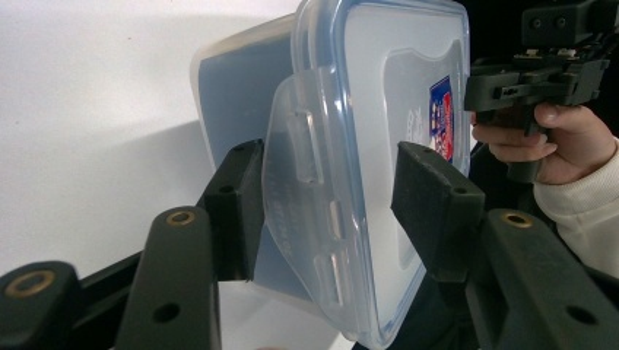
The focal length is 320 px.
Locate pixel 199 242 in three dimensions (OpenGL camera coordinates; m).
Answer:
(-0.023, -0.014, -0.064)

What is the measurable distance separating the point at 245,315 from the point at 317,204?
0.245 ft

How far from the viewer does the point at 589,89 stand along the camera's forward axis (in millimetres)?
236

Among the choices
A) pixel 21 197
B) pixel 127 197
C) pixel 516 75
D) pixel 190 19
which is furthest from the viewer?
pixel 516 75

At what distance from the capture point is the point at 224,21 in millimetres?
203

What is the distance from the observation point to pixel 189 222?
0.07 metres

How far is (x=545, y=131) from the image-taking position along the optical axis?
0.28m

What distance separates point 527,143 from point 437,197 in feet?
0.85

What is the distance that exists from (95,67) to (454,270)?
0.513ft

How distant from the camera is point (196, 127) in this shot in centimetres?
16.0

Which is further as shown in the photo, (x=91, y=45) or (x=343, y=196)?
(x=91, y=45)

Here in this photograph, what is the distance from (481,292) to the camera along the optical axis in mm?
72

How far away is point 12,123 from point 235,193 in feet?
0.30

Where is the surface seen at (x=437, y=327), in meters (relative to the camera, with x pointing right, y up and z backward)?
(0.147, -0.175, -0.362)

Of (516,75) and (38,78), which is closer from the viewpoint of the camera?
(38,78)

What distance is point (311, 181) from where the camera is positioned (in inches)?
3.91

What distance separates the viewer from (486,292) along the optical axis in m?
0.07

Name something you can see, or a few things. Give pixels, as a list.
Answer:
- container (380, 88)
